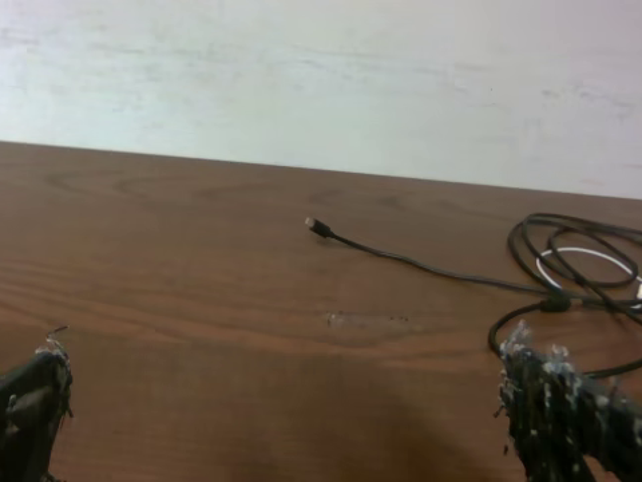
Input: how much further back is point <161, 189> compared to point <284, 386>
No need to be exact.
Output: 9 inches.
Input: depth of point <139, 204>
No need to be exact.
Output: 19 inches.
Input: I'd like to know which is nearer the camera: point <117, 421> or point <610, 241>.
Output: Point <117, 421>.
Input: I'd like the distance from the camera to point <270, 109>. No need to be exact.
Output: 22 inches.
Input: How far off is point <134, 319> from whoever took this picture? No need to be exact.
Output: 13 inches.
